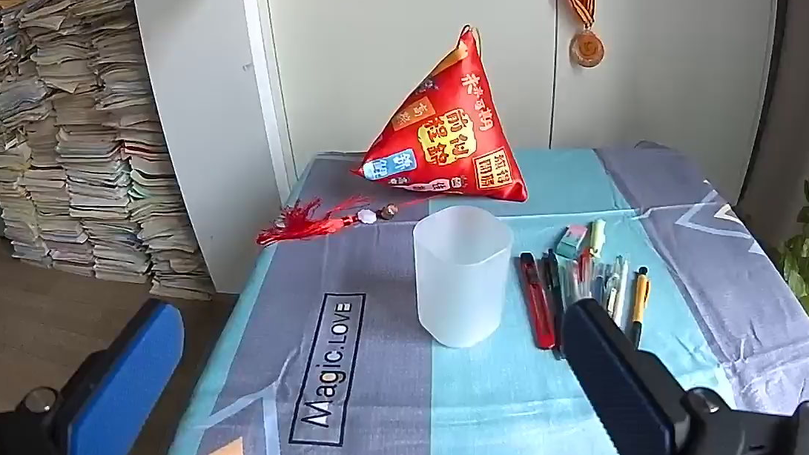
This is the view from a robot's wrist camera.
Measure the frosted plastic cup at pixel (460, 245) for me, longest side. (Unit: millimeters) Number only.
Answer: 117
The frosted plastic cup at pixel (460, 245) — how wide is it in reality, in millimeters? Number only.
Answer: 70
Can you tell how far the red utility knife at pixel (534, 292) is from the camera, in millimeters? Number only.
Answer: 391
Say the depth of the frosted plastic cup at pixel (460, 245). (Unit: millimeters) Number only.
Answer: 370
